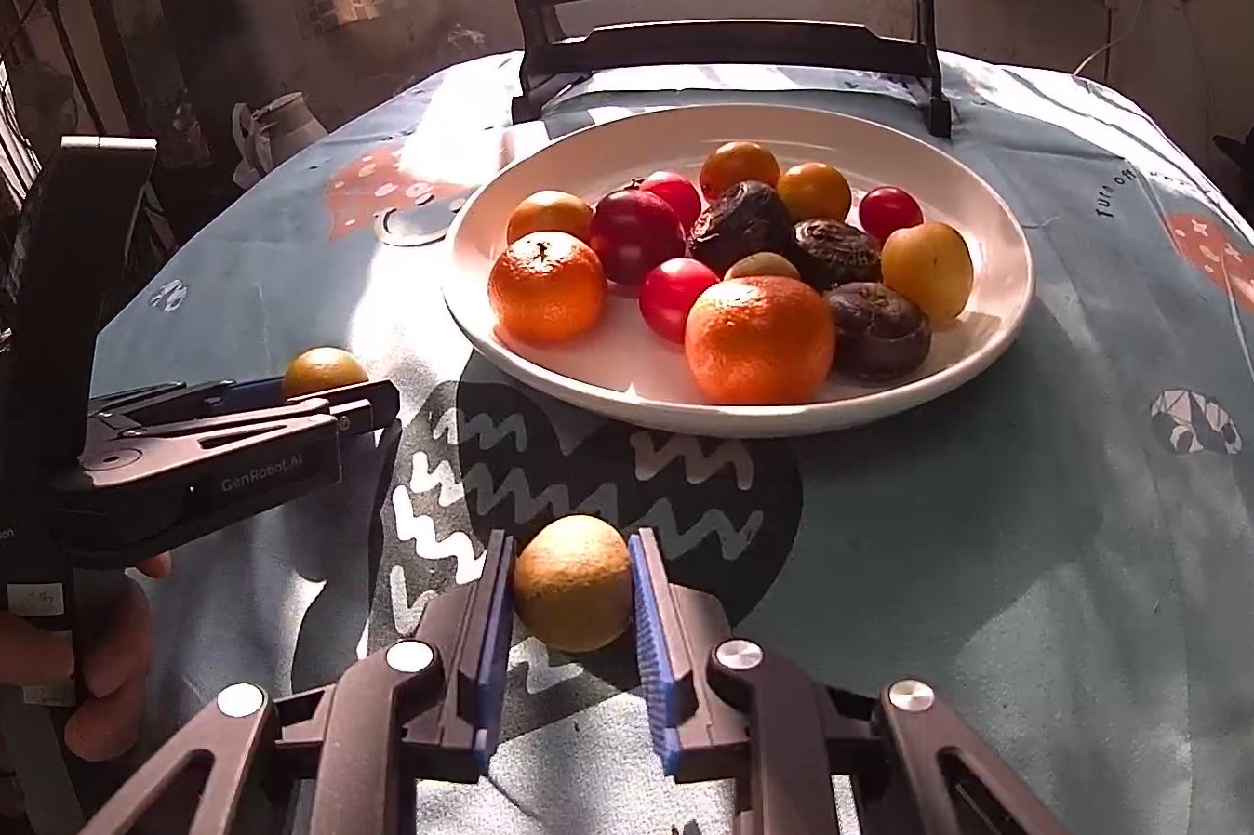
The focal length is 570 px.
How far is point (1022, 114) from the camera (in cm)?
33.0
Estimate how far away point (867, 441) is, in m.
0.167
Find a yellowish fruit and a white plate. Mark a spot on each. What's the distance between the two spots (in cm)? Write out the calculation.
Yellowish fruit: at (573, 583), depth ≈ 10.4 cm
White plate: at (993, 346), depth ≈ 13.8 cm
Difference in the image plane ≈ 13.6 cm
Depth difference = 13.8 - 10.4 = 3.4 cm
Straight-line distance = sqrt(difference in the image plane^2 + depth difference^2) = sqrt(13.6^2 + 3.4^2) = 14.0 cm
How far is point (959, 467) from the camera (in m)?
0.152
